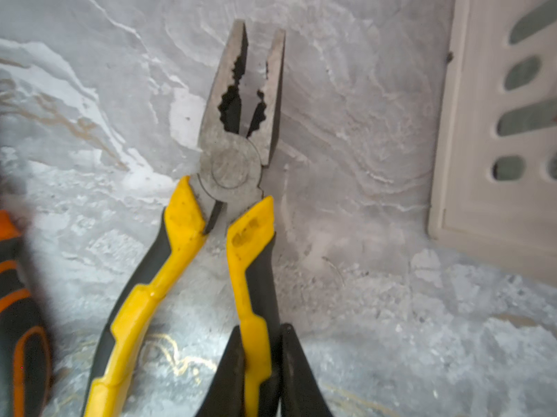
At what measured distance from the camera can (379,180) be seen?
0.10 meters

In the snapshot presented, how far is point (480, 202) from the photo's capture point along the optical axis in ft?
0.25

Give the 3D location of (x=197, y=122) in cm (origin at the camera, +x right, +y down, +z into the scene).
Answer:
(-3.4, -3.4, 9.6)

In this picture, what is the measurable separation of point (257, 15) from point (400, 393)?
16.2cm

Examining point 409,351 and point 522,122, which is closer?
point 522,122

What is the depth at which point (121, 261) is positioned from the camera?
101 mm

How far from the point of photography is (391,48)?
9.4 centimetres

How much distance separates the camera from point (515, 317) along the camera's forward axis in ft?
0.35

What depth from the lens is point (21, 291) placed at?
9.4 cm

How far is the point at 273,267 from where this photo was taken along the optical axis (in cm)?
10.2

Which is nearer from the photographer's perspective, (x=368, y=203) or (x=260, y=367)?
(x=260, y=367)

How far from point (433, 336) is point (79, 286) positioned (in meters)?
0.16

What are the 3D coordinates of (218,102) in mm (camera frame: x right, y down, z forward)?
(-20, -33, 76)

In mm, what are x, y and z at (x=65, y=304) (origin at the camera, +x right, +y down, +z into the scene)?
(-99, 41, 103)

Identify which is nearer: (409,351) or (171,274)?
(171,274)

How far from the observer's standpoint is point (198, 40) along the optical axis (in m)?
0.09

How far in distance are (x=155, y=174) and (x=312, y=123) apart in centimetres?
7.0

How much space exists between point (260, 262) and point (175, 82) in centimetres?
7.7

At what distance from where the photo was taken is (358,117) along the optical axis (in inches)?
3.79

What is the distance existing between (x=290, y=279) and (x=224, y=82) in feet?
0.25

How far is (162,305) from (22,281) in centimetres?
6.3
